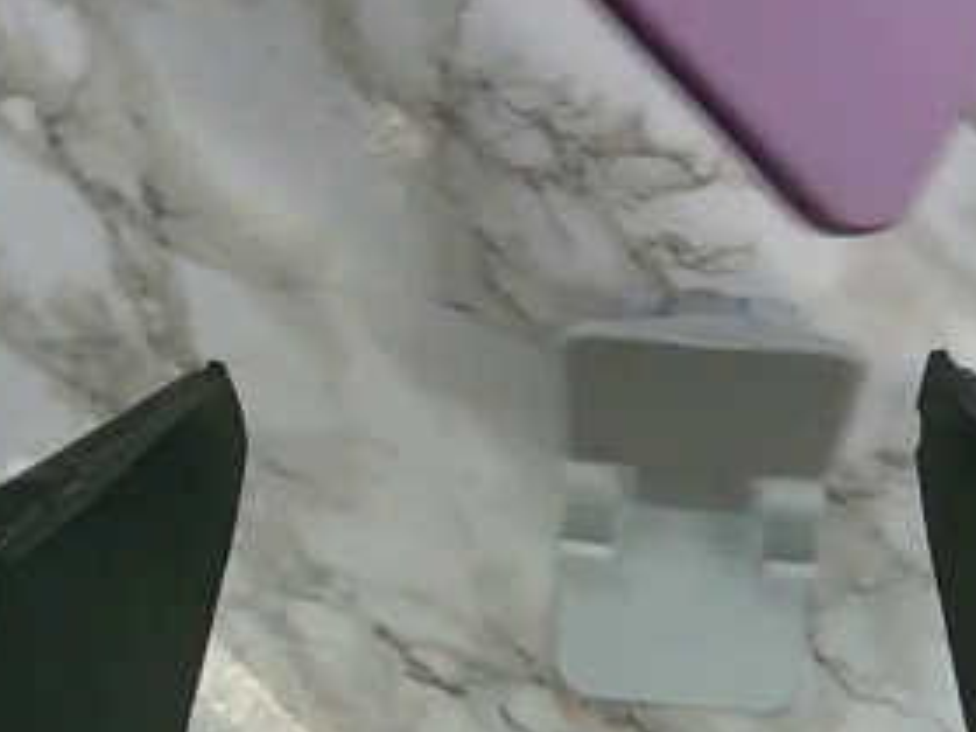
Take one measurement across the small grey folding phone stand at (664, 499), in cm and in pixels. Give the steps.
Real size ≈ 6.5 cm
Edges: (563, 492), (821, 512)
Size in the image = √((821 − 563)² + (512 − 492)²) = 259 px
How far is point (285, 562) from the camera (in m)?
0.382
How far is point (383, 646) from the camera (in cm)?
37.6
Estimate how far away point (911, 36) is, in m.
0.195
